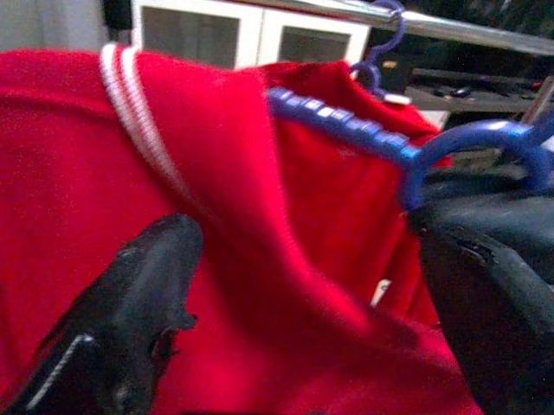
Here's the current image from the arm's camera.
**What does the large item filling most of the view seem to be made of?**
It seems to be made of soft fabric.

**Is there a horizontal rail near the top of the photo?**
Yes, there is.

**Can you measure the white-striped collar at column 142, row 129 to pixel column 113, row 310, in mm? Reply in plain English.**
A straight line from the white-striped collar at column 142, row 129 to pixel column 113, row 310 would be 64mm long.

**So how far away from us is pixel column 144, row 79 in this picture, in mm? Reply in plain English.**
Pixel column 144, row 79 is at a depth of 108mm.

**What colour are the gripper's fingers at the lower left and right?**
The gripper's fingers are black.

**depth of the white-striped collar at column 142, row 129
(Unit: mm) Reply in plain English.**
The range from the camera to the white-striped collar at column 142, row 129 is 107mm.

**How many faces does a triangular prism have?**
Five faces.

